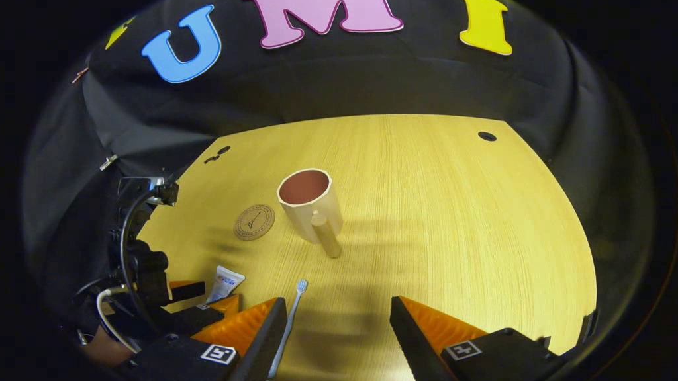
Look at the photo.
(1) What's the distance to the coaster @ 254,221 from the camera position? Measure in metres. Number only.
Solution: 0.377
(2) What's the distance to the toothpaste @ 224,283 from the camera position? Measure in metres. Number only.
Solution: 0.281
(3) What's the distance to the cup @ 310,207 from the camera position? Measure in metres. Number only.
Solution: 0.252
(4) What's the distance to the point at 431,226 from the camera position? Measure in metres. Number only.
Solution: 0.294
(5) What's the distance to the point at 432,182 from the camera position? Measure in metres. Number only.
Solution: 0.362
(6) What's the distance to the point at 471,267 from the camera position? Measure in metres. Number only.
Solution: 0.228
